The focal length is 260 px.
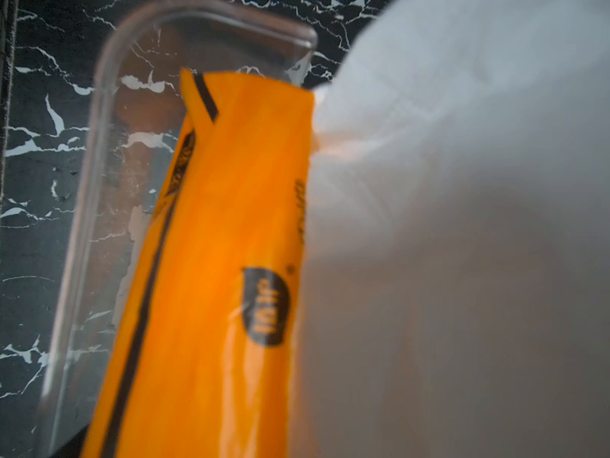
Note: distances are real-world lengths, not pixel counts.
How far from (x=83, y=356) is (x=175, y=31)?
0.652 ft

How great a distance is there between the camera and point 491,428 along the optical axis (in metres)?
0.133

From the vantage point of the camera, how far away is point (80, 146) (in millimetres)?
146

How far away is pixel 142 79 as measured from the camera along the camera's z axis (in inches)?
6.15

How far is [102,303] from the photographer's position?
0.147m

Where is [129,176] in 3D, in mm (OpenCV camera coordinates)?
(-110, -30, 153)

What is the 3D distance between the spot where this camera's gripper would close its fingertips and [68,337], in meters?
0.144

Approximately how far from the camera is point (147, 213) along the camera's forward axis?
15.5cm

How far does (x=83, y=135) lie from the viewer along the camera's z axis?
0.147 metres

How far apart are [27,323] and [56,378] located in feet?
0.115

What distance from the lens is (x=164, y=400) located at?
0.180 ft

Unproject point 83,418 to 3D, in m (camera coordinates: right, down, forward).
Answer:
(-0.134, 0.107, 0.143)

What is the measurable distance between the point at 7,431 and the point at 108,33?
0.752ft

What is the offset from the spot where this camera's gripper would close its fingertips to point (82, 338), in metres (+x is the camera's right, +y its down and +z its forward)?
(-0.128, 0.010, 0.050)

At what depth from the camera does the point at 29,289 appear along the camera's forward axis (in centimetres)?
13.8

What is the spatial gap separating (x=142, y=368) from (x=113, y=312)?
122 millimetres

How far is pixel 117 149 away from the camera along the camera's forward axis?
0.151 metres

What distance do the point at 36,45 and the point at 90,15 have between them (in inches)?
1.41

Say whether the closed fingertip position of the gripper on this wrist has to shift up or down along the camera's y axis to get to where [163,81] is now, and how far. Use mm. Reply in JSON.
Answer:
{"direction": "up", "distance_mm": 140}

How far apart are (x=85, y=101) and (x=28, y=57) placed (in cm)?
3.8

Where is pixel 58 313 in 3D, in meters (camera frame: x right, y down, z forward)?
(-0.148, 0.047, 0.141)
